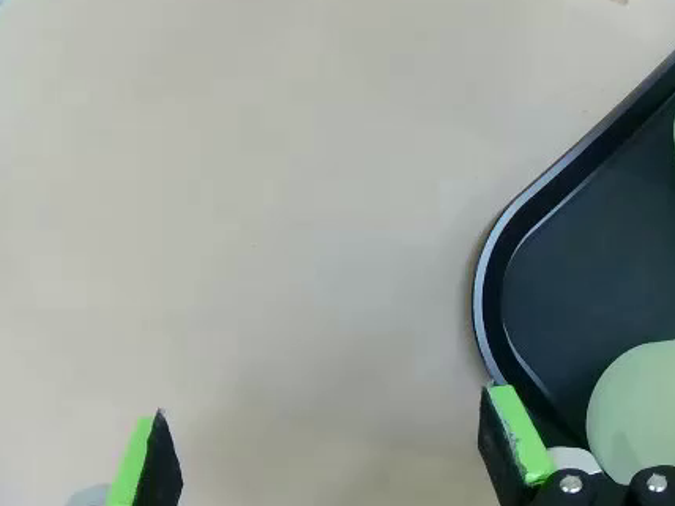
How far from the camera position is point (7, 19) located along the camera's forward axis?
26.7cm

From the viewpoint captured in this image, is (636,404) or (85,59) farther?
(85,59)

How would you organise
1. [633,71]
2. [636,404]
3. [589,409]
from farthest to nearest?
[633,71] → [589,409] → [636,404]

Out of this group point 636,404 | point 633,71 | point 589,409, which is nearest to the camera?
point 636,404

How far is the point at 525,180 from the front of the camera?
23.7 cm

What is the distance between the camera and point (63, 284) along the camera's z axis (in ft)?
0.794

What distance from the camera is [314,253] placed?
9.35 inches

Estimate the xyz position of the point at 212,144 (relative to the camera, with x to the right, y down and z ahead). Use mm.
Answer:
(-56, -48, 247)

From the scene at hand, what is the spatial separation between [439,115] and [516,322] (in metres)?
0.095

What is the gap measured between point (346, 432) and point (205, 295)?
3.21 inches

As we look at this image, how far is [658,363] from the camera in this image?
168 millimetres

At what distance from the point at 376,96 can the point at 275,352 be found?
11.9 cm

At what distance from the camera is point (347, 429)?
0.226 m

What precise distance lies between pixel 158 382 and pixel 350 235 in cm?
10.3

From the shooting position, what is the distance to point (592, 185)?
0.745 ft

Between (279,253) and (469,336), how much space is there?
8.5cm

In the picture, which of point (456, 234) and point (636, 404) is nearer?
point (636, 404)

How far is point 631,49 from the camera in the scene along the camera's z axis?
0.802ft

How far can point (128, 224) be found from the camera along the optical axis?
0.244 meters

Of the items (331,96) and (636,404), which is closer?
(636,404)

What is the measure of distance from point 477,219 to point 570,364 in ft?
0.235

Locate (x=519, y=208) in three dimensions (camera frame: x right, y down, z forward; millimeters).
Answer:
(75, -18, 228)

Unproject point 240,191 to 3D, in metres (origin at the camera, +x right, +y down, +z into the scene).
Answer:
(-0.042, -0.026, 0.243)
